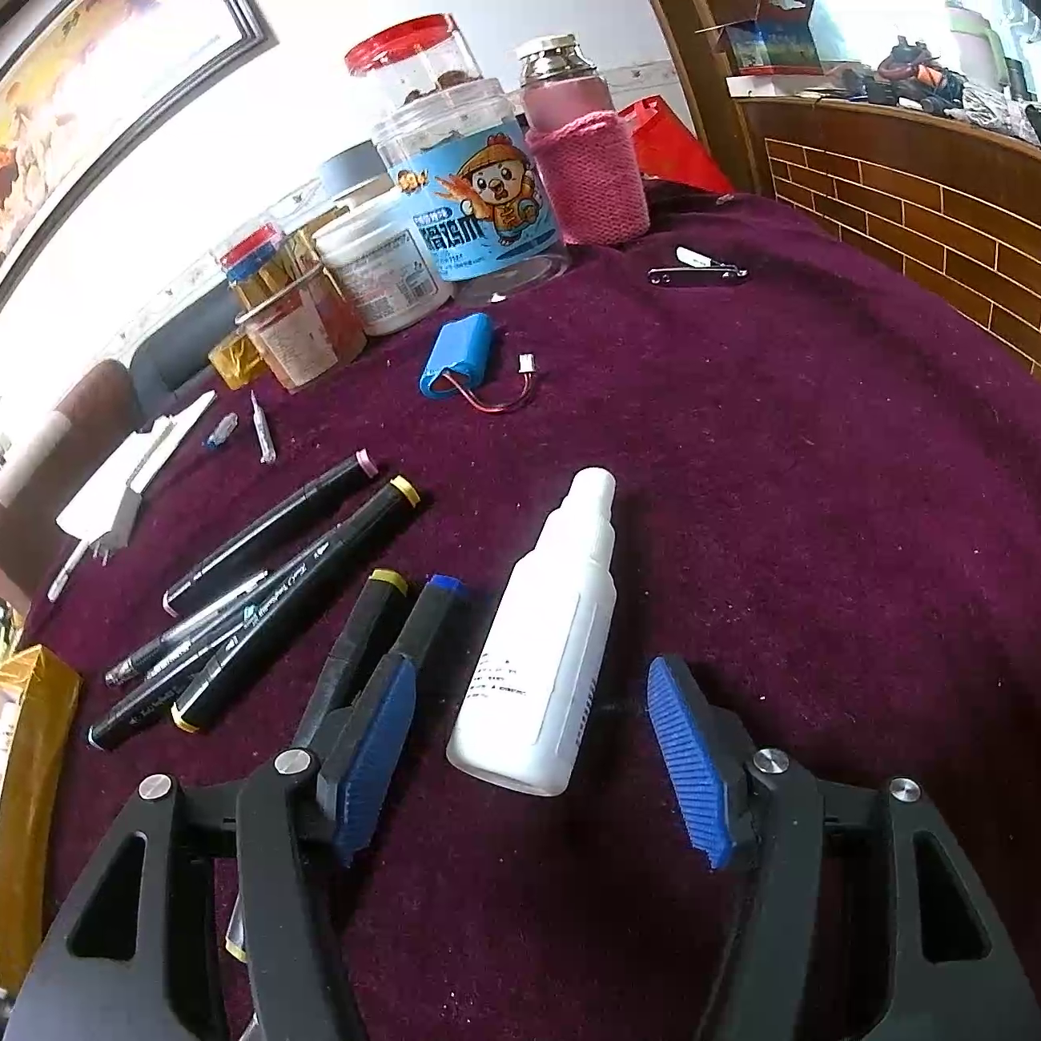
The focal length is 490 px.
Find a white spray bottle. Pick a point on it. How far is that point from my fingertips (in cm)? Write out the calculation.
Where the fingertips would meet: pixel (529, 677), depth ≈ 12.9 cm
White spray bottle: pixel (554, 632), depth ≈ 11.6 cm
Forward = object depth − fingertip depth = 11.6 − 12.9 = -1.3 cm
Right of the fingertips ≈ 0.6 cm
Down from the fingertips ≈ -1.5 cm
Total distance = √(forward² + right² + down²) = √((-1.3)² + 0.6² + (-1.5)²) = 2.1 cm
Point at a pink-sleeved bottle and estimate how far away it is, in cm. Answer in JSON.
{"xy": [587, 161], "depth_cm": 27.4}
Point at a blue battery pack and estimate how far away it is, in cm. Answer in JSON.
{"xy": [470, 356], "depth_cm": 24.9}
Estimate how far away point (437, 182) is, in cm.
25.5
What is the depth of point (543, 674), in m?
0.109
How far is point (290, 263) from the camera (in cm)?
29.8
